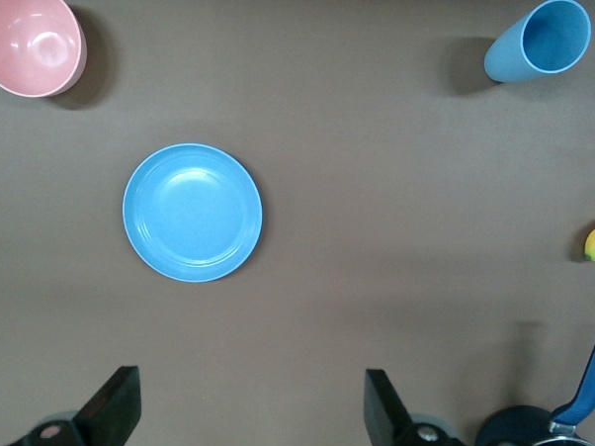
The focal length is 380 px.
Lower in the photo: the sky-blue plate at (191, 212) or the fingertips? the fingertips
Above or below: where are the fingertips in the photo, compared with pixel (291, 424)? above
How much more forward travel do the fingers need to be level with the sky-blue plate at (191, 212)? 16.0 in
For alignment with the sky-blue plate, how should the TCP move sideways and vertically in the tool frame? left 4.6 in, up 2.1 in
